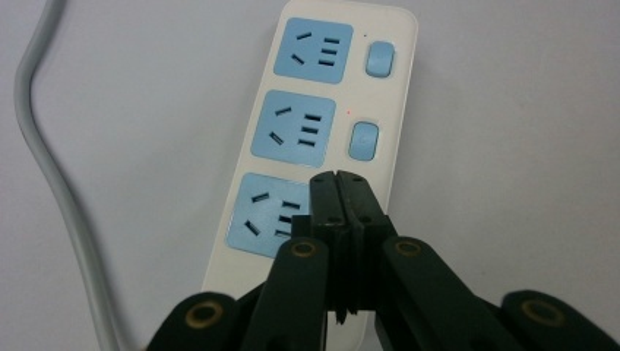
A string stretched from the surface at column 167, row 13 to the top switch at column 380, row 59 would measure 14.8 centimeters.
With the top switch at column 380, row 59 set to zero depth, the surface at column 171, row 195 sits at 2.4 centimeters.
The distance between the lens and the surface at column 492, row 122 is 17.0 centimeters.
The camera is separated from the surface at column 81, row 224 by 17.4 centimeters.
